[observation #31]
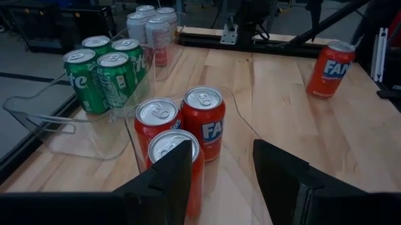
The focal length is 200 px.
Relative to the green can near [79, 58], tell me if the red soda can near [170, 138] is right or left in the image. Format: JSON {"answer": "right"}
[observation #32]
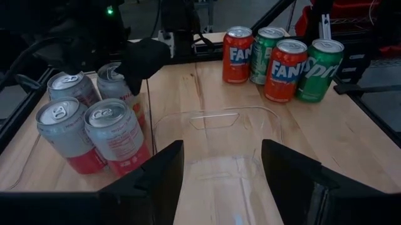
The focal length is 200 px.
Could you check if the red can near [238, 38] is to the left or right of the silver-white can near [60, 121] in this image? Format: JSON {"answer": "right"}
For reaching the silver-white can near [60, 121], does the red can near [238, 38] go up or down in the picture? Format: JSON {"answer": "down"}
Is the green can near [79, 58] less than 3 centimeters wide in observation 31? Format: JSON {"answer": false}
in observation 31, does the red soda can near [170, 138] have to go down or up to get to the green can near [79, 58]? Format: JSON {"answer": "up"}
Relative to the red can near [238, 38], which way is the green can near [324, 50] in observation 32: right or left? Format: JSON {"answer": "right"}
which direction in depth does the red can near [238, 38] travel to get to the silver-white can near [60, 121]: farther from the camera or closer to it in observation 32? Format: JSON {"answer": "closer"}
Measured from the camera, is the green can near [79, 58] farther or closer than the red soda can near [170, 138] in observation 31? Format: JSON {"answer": "farther"}
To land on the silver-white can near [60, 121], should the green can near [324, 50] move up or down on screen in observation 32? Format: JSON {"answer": "down"}
